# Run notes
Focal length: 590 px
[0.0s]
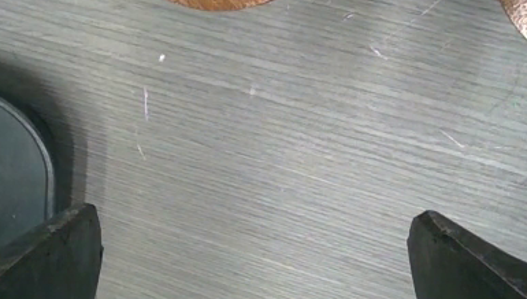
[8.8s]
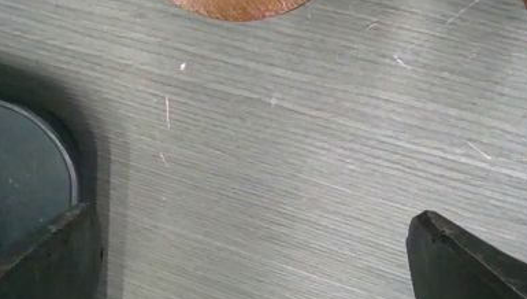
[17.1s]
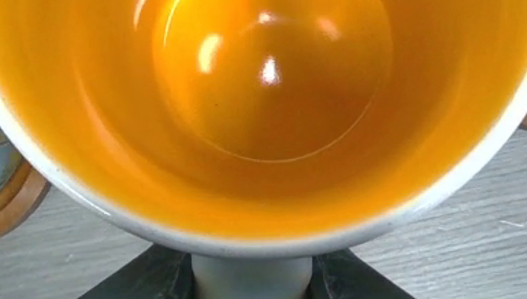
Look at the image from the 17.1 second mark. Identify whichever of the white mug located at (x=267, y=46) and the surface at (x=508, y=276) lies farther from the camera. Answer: The surface at (x=508, y=276).
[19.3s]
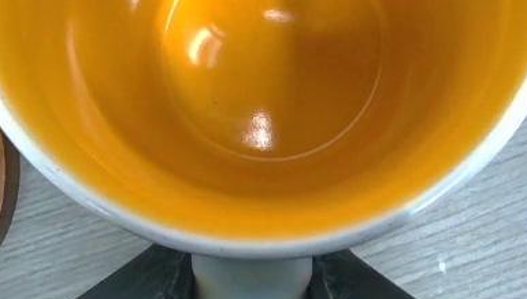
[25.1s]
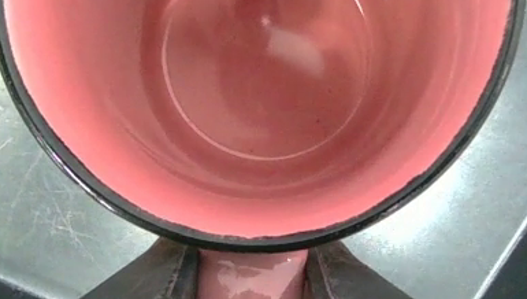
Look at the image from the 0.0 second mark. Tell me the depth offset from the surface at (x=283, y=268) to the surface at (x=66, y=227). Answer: -16.9 centimeters.
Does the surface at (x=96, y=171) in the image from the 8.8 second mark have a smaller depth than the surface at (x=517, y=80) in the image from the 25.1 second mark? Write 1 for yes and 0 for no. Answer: 0
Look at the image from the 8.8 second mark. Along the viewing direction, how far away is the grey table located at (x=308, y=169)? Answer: 26.5 centimeters.
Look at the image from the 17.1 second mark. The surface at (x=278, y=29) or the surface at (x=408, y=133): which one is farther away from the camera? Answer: The surface at (x=278, y=29).
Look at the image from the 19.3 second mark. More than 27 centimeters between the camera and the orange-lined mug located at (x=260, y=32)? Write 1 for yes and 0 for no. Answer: 0
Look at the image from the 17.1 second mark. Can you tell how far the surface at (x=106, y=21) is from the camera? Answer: 12.2 centimeters.
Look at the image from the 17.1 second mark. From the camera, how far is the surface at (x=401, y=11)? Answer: 13.9 centimeters.
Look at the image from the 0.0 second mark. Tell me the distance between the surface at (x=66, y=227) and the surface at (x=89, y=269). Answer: 1.8 centimeters.
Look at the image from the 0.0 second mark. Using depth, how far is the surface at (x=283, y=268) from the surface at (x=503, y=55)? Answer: 14.4 centimeters.
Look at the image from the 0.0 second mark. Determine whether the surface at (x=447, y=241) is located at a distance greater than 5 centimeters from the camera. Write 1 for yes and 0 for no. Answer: 1
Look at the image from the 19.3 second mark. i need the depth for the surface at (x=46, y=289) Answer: 20.8 centimeters.
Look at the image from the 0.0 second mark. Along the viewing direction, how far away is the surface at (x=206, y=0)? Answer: 23.8 centimeters.
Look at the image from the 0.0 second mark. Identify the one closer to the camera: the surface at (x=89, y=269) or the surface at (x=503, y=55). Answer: The surface at (x=89, y=269).
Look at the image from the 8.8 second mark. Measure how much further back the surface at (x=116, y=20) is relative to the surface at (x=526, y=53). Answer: 5.2 centimeters.
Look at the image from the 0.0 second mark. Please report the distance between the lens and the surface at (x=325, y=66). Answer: 24.6 centimeters.
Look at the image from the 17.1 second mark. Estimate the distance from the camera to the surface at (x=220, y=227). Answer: 7.9 centimeters.
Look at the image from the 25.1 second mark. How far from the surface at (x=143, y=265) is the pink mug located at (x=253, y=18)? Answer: 7.1 centimeters.
